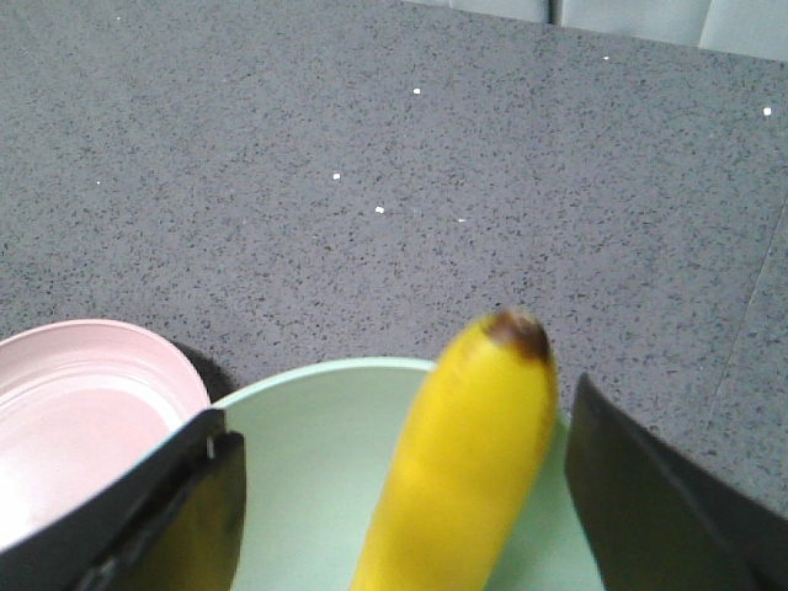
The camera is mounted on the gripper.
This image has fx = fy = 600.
Input: How far to the left or right of where the gripper is pointing is the green bowl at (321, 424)?
Output: Left 29 mm
Input: Where along the depth axis is the green bowl, counting from the camera?
Output: 223 mm
